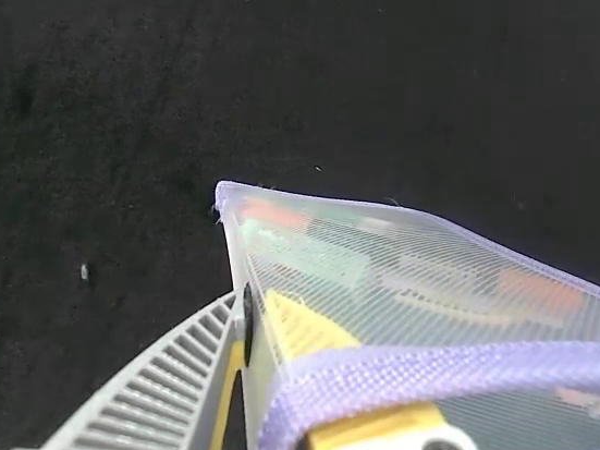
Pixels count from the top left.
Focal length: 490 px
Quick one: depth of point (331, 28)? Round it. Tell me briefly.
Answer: Around 31 cm.
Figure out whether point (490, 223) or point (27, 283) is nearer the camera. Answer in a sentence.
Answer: It looks like point (27, 283) is nearer.
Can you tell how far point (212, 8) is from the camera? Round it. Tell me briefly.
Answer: Looks like 30 cm.
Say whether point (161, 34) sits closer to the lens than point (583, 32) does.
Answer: yes
